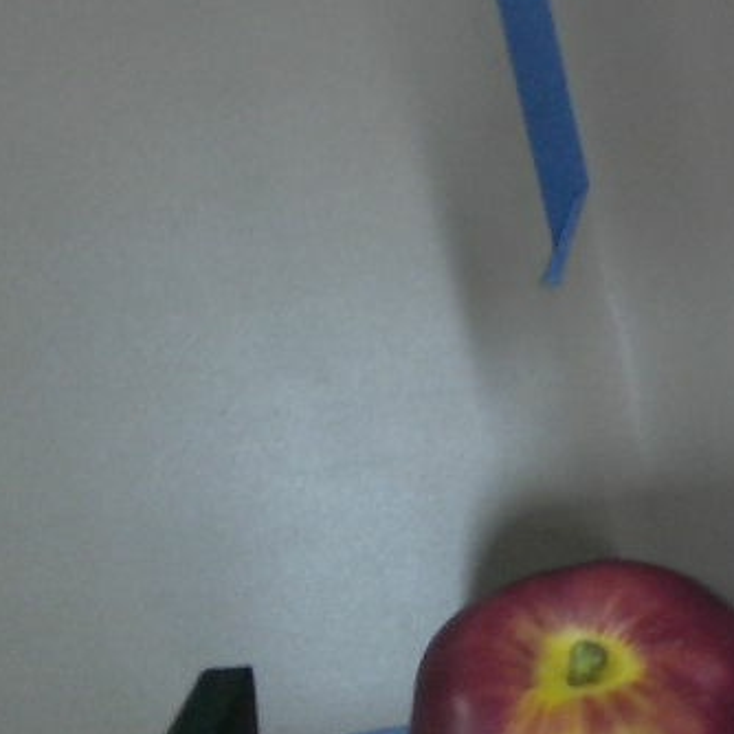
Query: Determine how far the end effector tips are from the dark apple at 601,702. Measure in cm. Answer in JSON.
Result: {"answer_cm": 2.4}
